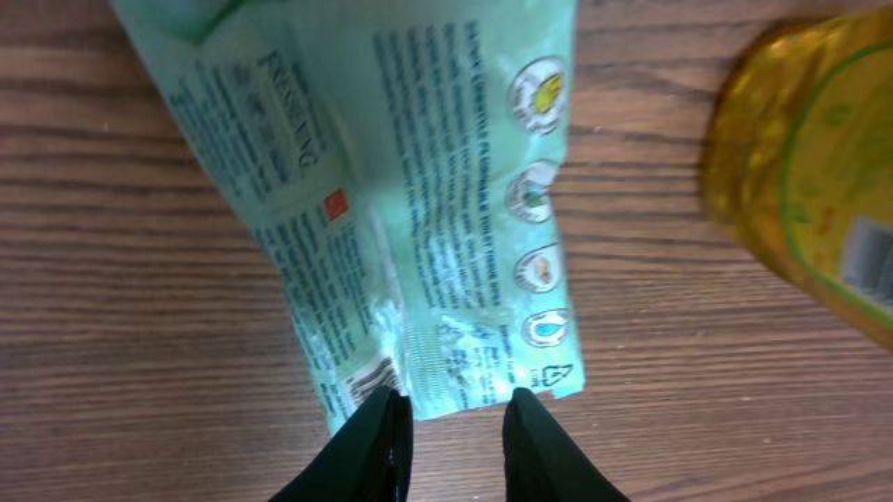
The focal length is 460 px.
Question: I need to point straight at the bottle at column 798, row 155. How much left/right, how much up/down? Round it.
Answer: right 7 centimeters, up 5 centimeters

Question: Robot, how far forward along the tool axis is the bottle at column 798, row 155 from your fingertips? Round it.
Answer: about 2 centimeters

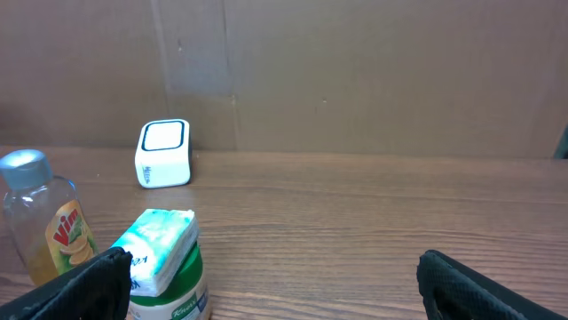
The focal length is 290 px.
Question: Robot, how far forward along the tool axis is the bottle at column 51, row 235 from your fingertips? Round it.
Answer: about 13 centimeters

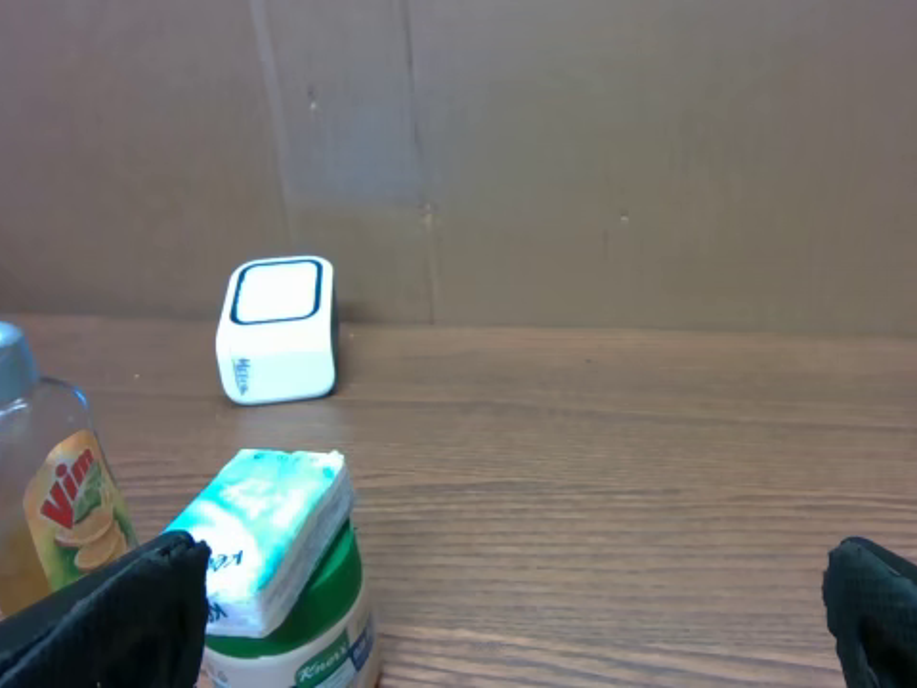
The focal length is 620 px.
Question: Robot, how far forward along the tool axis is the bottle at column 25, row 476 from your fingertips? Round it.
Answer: about 13 centimeters

